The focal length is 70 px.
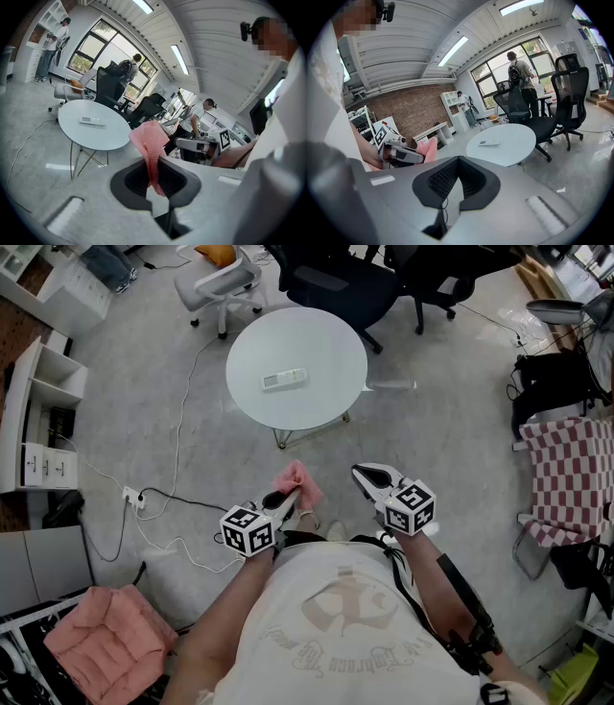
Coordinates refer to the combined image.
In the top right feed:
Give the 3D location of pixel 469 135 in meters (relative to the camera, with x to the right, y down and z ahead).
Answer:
(0.346, 0.531, 2.594)

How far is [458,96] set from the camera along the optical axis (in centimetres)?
368.3

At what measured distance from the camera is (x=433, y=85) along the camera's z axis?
3124 millimetres

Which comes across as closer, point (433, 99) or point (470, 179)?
point (470, 179)

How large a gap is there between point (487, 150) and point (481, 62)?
3.81 metres

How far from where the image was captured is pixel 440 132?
252.1cm

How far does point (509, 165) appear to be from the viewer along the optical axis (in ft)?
0.82

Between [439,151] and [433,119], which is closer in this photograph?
[439,151]

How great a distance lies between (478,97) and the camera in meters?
3.39

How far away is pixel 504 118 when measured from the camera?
240.9 centimetres

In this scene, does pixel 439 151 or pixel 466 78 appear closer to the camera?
pixel 439 151

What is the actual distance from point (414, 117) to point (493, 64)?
394.4 centimetres

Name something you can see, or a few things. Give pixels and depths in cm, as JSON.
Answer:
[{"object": "brick wall", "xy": [415, 110], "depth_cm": 245.8}]

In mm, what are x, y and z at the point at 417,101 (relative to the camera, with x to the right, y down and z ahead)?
(-1701, -761, 2561)

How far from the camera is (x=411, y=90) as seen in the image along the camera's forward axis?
2434 mm

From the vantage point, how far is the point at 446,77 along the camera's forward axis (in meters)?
3.55

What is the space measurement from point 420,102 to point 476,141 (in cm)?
287.1

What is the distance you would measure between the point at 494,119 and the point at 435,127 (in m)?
1.91
